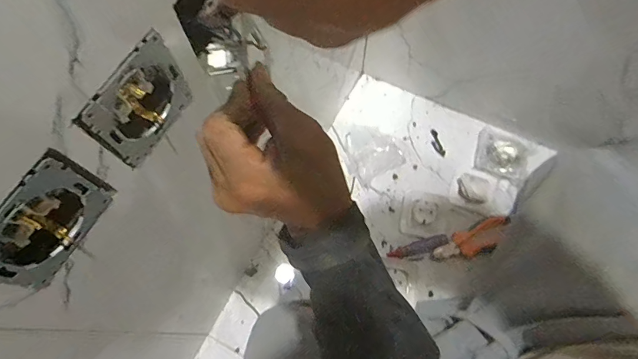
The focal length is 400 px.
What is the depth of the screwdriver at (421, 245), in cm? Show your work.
Edge pixels: (386, 256), (449, 239)
True size across the line of sight ≈ 11.2 cm
Size in the image = sqrt((449 - 386)^2 + (256 - 239)^2) = 65 px
Depth = focal length * true size / size in the image = 400 * 11.2 / 65 = 68.9 cm
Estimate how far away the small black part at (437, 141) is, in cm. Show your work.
Edge pixels: (431, 129), (442, 156)
True size across the line of sight ≈ 5.8 cm
Size in the image = sqrt((442 - 431)^2 + (156 - 129)^2) = 29 px
Depth = focal length * true size / size in the image = 400 * 5.8 / 29 = 80.0 cm
